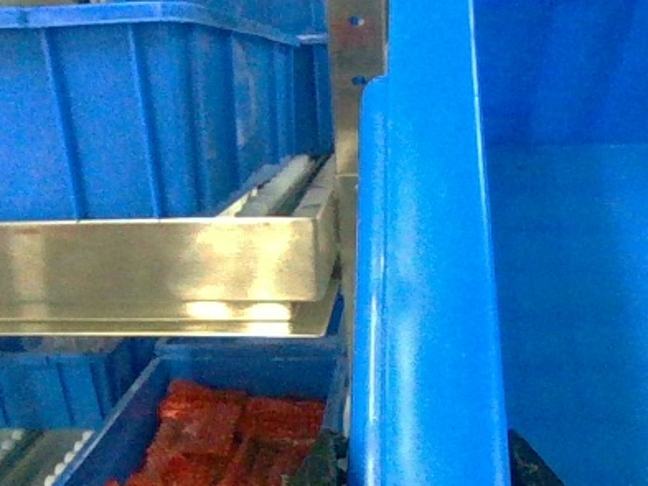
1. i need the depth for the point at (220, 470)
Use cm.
about 93.4 centimeters
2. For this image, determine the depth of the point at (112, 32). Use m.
about 0.489 meters
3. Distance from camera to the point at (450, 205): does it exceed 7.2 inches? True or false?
false
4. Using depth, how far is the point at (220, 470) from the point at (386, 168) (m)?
about 0.915 meters
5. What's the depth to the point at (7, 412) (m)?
about 1.076 meters
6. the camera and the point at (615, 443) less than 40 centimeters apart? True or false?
true
